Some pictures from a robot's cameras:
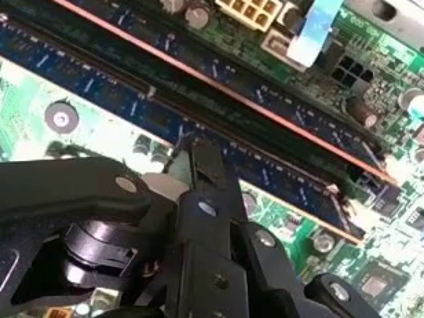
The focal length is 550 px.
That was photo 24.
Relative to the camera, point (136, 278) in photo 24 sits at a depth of 11.0 centimetres.
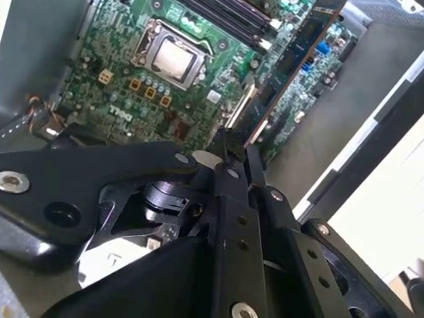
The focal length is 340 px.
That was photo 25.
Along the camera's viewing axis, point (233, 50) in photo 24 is 18.4 centimetres out.
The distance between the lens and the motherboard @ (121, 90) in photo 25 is 37.9 centimetres.
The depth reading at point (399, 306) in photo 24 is 24.0 centimetres.
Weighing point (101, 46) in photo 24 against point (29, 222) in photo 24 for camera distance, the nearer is point (29, 222) in photo 24.
